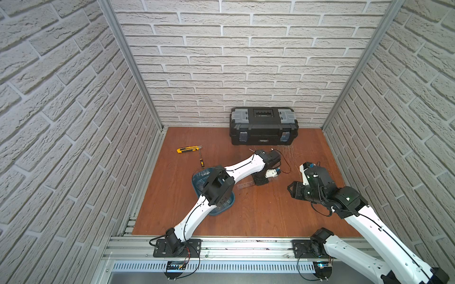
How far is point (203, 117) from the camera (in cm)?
121.4
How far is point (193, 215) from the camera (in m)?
0.63
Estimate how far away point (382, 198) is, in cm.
78.0
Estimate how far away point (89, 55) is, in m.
0.64
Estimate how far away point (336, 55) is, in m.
0.88
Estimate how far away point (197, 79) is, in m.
0.99
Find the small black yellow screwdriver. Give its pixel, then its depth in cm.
(202, 163), 102.2 cm
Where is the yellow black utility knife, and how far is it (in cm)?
(190, 148), 111.1 cm
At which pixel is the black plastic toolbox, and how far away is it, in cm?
(261, 125), 99.5 cm
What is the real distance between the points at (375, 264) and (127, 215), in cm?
104.3
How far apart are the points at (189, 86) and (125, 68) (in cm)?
32.8
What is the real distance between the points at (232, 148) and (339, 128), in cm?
69.8
